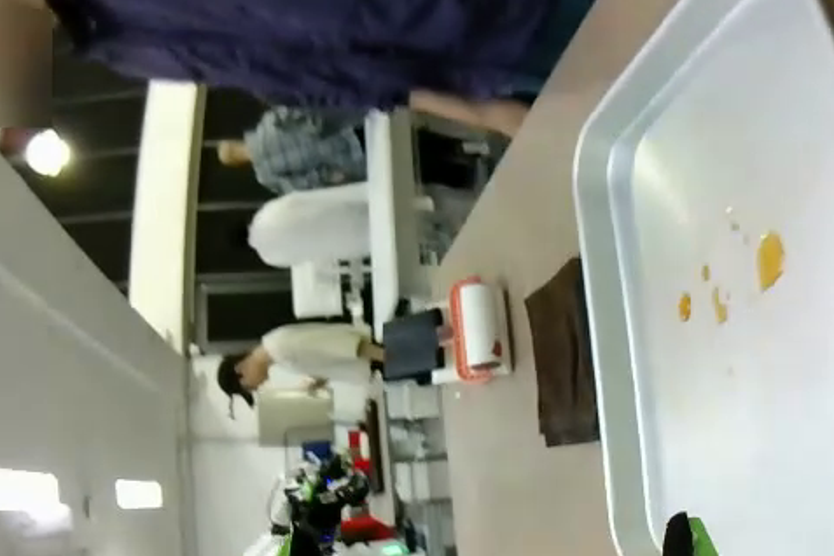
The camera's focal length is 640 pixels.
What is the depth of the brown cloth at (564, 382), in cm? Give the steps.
True size ≈ 16.9 cm
Endpoints: (552, 276), (572, 443)
Apparent size = √((572 - 552)² + (443 - 276)²) = 168 px
Depth = focal length × true size / apparent size = 640 × 16.9 / 168 = 64.4 cm
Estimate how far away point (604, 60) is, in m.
0.507
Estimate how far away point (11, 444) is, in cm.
242.8
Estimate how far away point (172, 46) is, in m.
0.635
